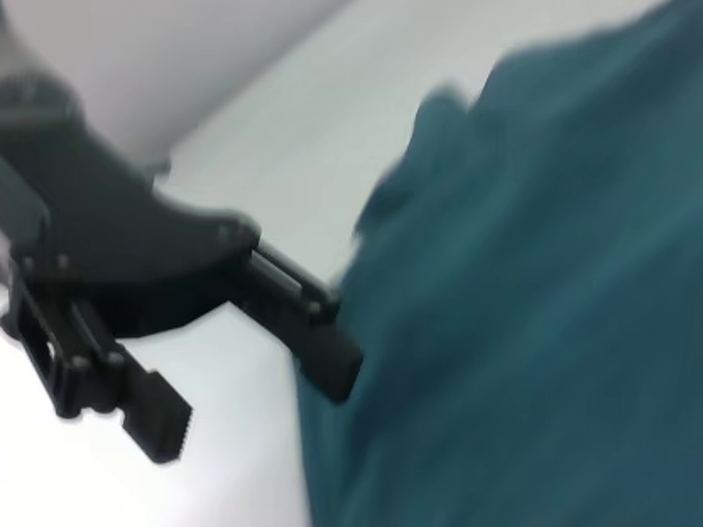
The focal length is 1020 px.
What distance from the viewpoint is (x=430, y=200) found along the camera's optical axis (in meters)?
0.493

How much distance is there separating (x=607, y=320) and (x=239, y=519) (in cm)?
17.9

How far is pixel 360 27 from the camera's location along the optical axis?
0.745 meters

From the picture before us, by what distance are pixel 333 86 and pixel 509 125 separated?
0.228 metres

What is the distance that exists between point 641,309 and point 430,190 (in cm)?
13.8

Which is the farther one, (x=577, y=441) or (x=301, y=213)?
(x=301, y=213)

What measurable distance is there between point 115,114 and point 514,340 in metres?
0.458

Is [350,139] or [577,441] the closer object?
[577,441]

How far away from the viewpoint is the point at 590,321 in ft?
1.334

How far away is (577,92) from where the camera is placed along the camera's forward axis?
487 mm

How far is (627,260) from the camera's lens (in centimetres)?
41.6

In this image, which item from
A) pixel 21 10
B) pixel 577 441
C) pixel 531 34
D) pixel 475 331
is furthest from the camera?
pixel 21 10

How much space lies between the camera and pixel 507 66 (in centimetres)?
56.6

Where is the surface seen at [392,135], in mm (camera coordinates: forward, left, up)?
(603, -24, 75)

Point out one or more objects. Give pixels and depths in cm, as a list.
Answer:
- shirt [612, 365]: 38.5 cm

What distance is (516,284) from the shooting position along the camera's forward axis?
1.452ft

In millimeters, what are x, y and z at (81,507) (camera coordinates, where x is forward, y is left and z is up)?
(521, 138, -125)

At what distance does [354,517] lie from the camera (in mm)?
405
